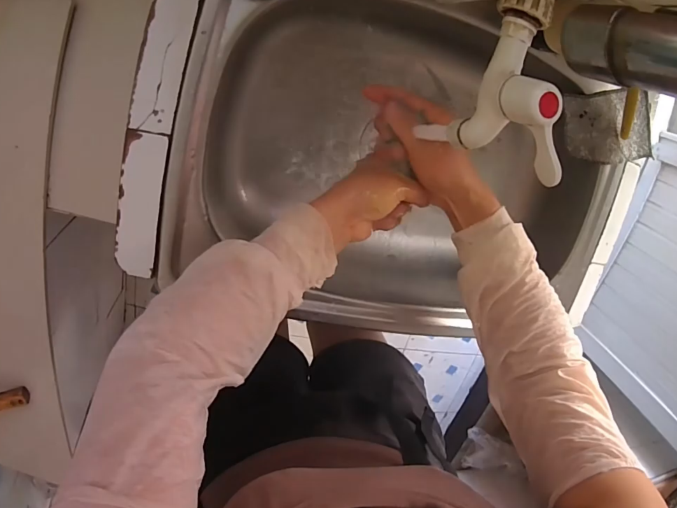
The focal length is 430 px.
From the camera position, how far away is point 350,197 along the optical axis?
0.383 meters

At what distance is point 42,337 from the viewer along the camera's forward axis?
0.485m

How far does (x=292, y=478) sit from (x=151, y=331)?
0.517 ft

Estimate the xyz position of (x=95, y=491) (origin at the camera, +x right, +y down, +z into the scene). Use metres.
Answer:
(-0.138, 0.135, 0.188)

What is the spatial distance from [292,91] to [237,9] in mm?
185

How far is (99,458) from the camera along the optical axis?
0.691 ft

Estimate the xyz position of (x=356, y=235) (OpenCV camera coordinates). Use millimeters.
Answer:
(16, -17, 394)

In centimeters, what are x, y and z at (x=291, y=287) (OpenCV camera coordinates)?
(-4.0, 2.8, 36.8)

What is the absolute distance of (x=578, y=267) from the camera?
1.712 feet

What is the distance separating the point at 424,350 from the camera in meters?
1.511

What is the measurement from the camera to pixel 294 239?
363 millimetres

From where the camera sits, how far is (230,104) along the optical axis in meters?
0.445

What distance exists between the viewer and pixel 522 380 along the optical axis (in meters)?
0.368

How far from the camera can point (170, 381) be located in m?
0.283
